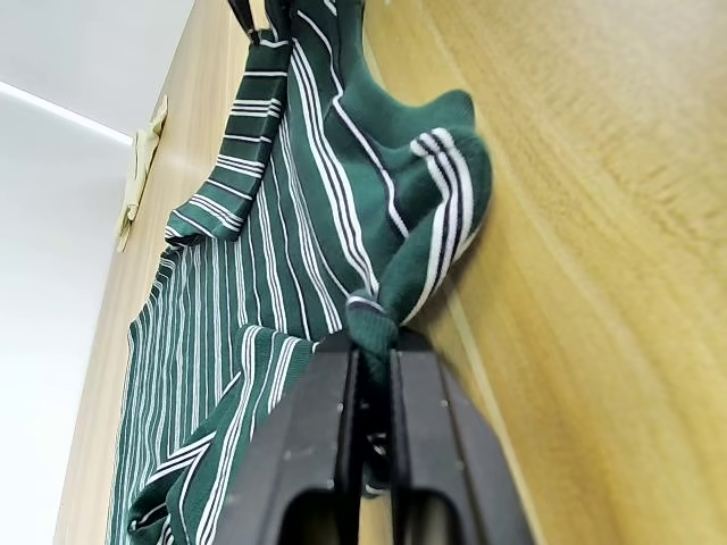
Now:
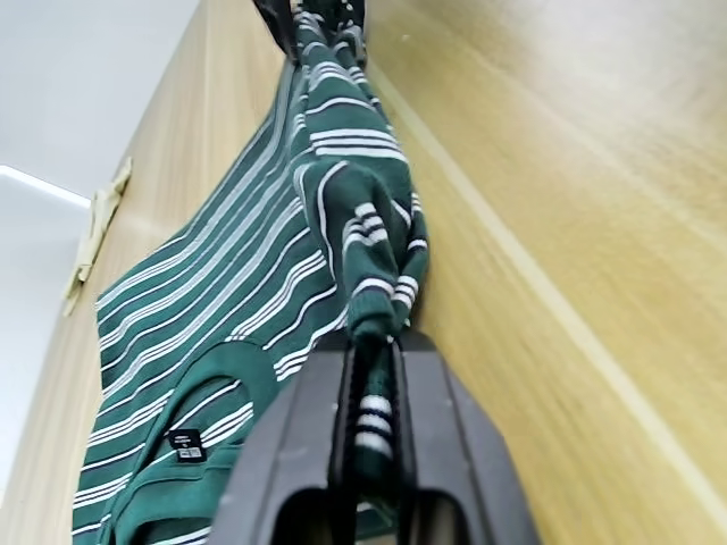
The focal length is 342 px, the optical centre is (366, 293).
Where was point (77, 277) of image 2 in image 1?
[126, 216]
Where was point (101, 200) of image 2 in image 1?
[142, 141]
